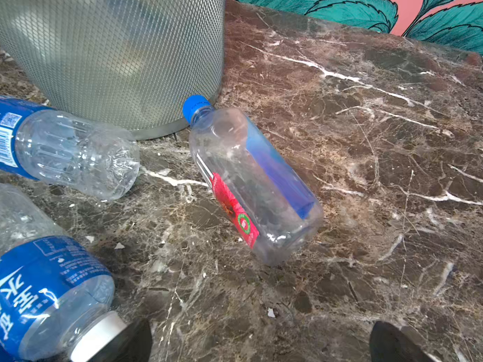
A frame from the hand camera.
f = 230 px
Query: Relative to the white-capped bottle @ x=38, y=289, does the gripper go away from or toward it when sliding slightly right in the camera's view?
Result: Away from.
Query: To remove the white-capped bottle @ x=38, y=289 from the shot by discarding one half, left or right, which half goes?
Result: Left.
